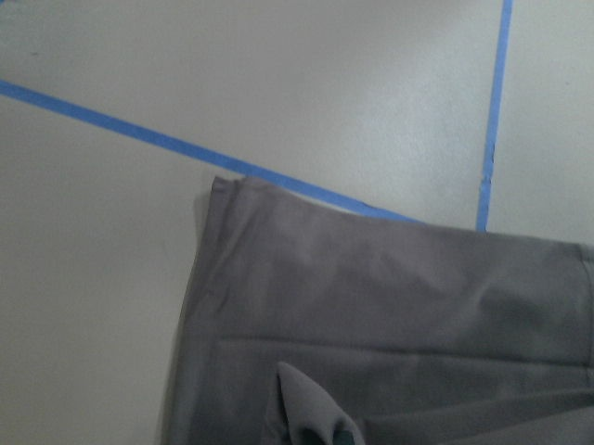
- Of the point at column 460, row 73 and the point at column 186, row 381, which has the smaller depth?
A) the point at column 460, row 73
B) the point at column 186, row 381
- B) the point at column 186, row 381
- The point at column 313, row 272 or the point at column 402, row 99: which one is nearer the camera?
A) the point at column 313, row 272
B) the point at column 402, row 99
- A) the point at column 313, row 272
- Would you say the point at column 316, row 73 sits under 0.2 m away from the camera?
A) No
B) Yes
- A) No
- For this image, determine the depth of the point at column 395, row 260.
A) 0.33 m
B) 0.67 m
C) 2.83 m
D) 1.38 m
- A) 0.33 m
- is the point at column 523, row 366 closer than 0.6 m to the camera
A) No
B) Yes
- B) Yes
